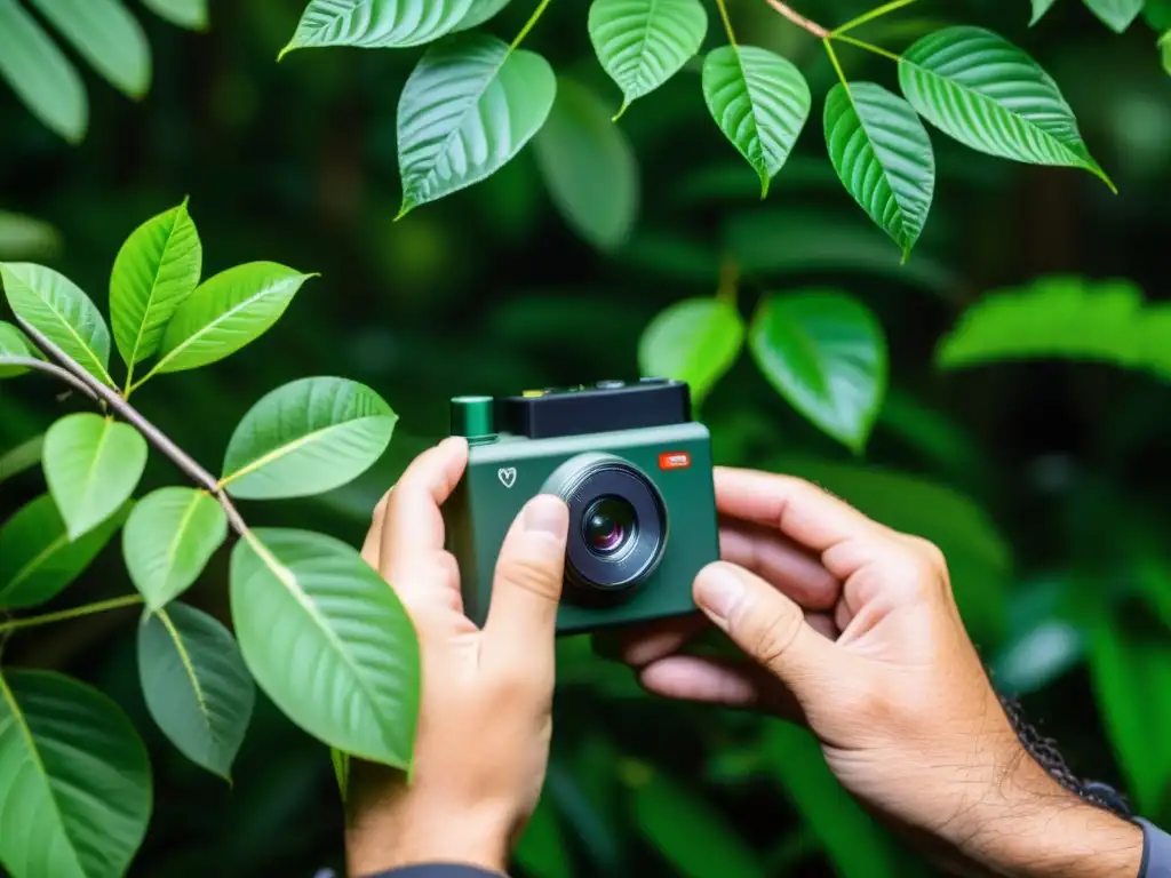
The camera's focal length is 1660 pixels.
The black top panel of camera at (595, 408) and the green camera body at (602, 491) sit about 3.2 cm from each other.
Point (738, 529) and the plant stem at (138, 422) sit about 27.2 cm from each other.
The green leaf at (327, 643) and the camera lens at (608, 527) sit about 15.6 cm from each other.
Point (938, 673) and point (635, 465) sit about 12.8 cm from each other.
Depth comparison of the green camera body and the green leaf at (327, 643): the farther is the green camera body.
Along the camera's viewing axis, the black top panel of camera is 56.0 cm out.
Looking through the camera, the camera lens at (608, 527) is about 56.9 cm away.
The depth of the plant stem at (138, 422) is 46.4 cm.
